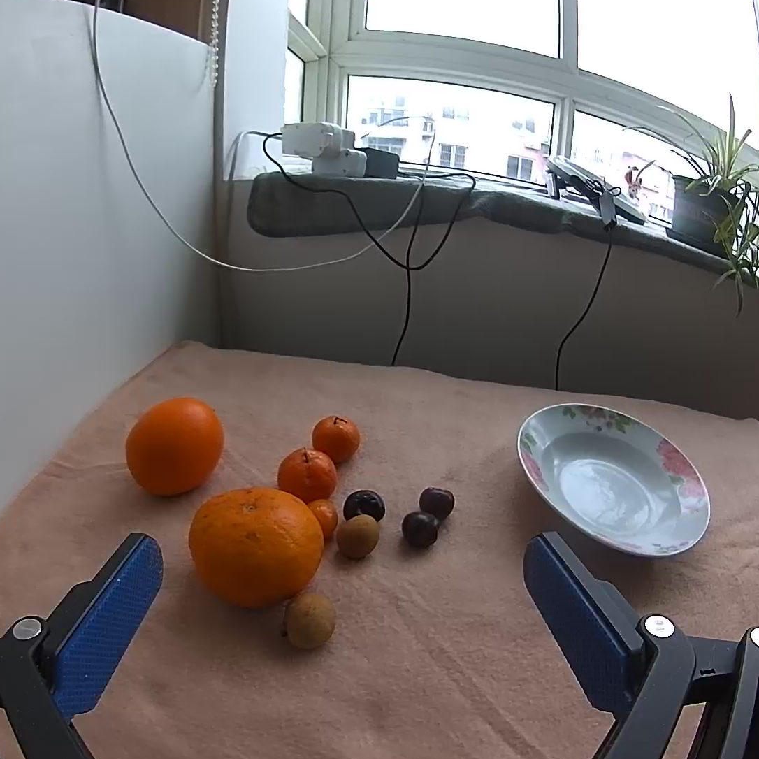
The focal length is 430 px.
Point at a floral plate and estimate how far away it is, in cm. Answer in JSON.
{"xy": [602, 468], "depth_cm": 32.3}
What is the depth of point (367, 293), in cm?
55.9
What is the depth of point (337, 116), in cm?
105.0
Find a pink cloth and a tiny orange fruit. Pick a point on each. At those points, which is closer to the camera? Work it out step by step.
Pink cloth: at (439, 727), depth ≈ 16.2 cm
Tiny orange fruit: at (335, 436), depth ≈ 32.5 cm
Compare the depths: 16.2 < 32.5
Closer to the camera: pink cloth
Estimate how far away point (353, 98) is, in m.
1.052
